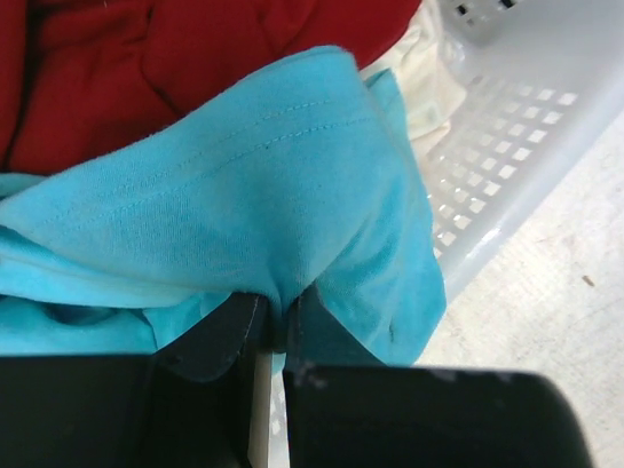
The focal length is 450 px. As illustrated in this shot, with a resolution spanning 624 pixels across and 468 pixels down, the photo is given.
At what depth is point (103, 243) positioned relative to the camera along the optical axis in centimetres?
11.6

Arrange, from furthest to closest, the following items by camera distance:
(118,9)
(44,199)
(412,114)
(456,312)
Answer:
(456,312) > (412,114) > (118,9) > (44,199)

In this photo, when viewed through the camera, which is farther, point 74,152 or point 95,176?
point 74,152

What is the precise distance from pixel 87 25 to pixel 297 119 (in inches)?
3.91

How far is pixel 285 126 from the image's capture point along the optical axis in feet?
0.395

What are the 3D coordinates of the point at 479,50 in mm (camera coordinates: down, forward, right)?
(-109, 267, 100)

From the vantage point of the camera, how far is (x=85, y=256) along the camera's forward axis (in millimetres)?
118

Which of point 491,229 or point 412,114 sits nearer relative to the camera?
point 491,229

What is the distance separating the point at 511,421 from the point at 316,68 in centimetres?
10.8

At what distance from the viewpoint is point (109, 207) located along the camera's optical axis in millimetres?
115

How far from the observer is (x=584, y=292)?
0.341 m

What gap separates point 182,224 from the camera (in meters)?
0.119

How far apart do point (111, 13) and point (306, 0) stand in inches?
2.77

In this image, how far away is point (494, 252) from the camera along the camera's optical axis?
207 millimetres

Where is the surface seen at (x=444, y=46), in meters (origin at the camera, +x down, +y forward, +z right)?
(-0.111, 0.264, 0.078)

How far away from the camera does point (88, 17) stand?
157mm

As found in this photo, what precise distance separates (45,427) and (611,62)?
0.235 meters

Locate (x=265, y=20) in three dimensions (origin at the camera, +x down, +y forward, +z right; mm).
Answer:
(-77, 158, -17)

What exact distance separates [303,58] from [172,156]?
0.144 feet

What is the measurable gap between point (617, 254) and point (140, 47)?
0.345 metres

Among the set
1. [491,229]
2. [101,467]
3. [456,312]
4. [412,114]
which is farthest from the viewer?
[456,312]

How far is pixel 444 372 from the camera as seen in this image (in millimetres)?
33

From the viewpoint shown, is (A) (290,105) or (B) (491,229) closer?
(A) (290,105)
